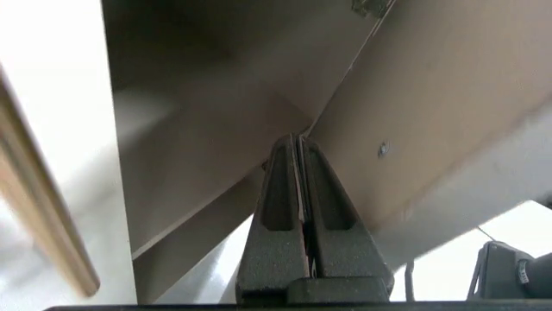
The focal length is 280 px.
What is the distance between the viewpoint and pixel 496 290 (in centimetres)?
37.8
